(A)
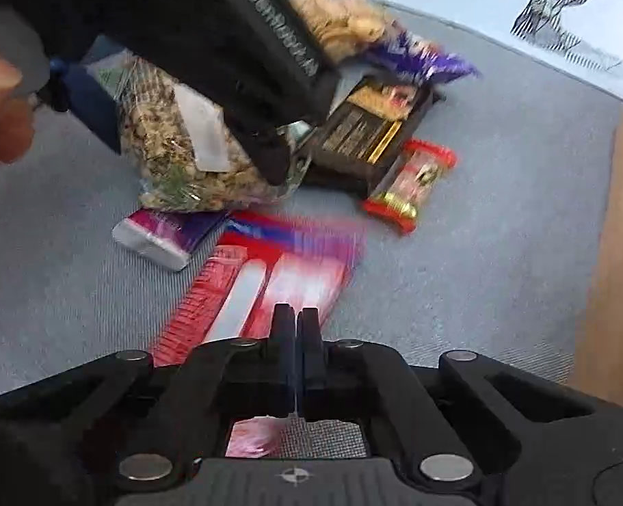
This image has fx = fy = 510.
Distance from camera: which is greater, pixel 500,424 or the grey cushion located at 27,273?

The grey cushion located at 27,273

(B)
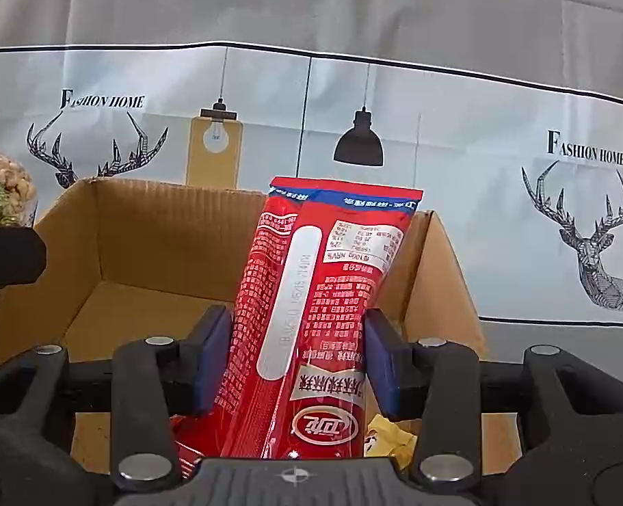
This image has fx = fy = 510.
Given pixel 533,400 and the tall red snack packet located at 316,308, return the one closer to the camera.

Pixel 533,400

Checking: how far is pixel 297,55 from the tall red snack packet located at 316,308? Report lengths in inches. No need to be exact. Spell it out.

Nineteen inches

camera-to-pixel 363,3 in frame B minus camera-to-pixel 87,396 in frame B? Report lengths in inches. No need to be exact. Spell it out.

Eighteen inches

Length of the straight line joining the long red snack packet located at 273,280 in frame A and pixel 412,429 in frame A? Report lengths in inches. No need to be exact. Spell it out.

Six inches

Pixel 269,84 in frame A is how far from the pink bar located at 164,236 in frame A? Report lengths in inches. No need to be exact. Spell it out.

Four inches

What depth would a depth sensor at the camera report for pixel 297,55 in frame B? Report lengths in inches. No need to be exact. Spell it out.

Twenty-two inches

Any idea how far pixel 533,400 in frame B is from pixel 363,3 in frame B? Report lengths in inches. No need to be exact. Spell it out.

Twenty-two inches

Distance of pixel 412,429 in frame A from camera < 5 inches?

Yes

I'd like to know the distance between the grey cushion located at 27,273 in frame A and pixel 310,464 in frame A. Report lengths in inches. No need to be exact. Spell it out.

Eight inches

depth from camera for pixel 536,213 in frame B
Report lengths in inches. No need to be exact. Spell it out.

Twenty-three inches

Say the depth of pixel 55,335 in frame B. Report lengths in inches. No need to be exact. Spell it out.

Fourteen inches

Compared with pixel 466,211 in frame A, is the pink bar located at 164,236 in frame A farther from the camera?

No

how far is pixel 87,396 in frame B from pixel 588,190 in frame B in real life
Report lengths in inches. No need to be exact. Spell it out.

Twenty-five inches

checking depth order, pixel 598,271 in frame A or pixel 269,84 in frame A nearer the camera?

Pixel 269,84 in frame A

